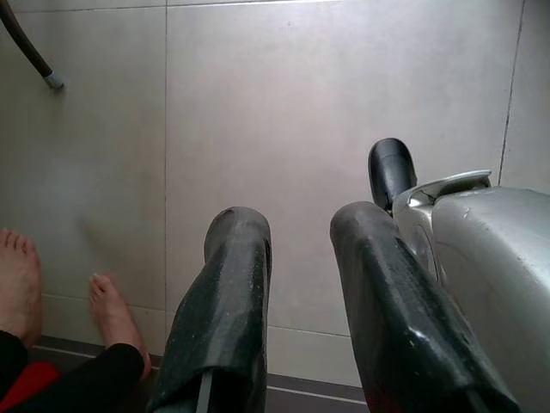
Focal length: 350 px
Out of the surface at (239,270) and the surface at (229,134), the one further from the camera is the surface at (229,134).
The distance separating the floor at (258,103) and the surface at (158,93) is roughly 0.197m.
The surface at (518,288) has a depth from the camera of 0.137m.
